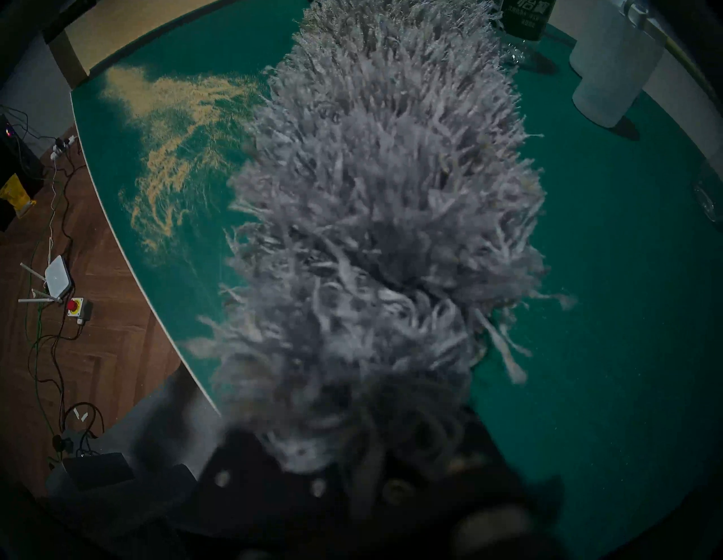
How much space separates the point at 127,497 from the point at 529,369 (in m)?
0.71

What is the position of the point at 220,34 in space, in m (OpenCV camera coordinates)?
(-0.150, -0.268, 0.246)

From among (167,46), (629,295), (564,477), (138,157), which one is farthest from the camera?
(167,46)

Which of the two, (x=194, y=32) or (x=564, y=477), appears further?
(x=194, y=32)

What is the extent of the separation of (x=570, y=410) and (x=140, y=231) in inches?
10.20

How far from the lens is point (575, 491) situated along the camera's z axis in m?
0.10

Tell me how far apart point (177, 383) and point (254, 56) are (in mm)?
846

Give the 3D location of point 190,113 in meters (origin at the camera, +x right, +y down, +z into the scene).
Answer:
(-0.130, -0.130, 0.191)

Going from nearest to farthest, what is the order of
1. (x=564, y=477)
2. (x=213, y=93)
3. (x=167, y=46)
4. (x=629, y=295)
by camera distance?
1. (x=564, y=477)
2. (x=629, y=295)
3. (x=213, y=93)
4. (x=167, y=46)

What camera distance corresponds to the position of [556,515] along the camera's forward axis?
0.330 feet

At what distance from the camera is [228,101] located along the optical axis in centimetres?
19.6

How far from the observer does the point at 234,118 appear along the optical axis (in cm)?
18.8

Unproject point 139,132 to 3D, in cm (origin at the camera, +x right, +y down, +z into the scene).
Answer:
(-17.3, -11.7, 18.5)

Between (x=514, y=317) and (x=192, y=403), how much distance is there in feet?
2.86

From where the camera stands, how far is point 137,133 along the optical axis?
18.4 centimetres

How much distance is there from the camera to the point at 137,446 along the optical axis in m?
0.67

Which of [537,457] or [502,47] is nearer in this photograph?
[537,457]

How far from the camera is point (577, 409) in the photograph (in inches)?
4.73

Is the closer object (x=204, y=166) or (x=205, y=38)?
(x=204, y=166)

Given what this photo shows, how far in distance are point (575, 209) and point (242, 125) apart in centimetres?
23.9

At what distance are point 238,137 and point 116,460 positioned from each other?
939mm

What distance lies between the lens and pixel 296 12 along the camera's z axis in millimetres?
265

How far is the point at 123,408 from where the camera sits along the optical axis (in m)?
0.79
